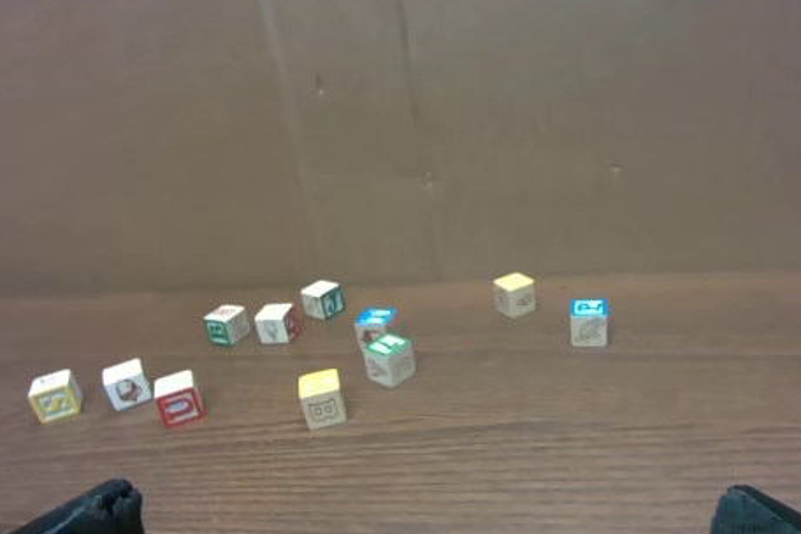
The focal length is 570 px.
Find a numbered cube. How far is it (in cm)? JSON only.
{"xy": [53, 392], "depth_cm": 48.1}
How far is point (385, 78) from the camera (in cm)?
56.2
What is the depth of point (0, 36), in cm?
66.0
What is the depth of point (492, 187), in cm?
58.6
